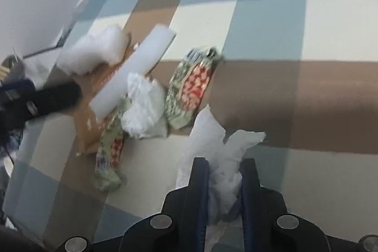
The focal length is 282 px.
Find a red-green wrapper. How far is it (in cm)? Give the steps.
Position in the image: (193, 85)
Edge pixels: (169, 81), (204, 95)
Apparent size = sqrt((204 - 169)**2 + (95 - 81)**2) = 38 px
Physical size ~ 2.7 cm
Distance from the camera = focal length * physical size / apparent size = 282 * 2.7 / 38 = 20.0 cm
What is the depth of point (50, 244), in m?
0.182
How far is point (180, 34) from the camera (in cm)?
24.4
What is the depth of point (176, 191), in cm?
10.1
